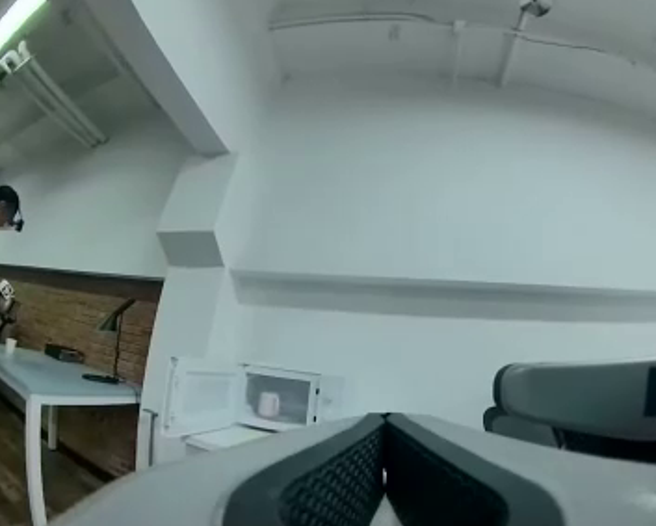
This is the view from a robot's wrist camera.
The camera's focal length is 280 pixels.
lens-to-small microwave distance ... 109cm.
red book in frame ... No.
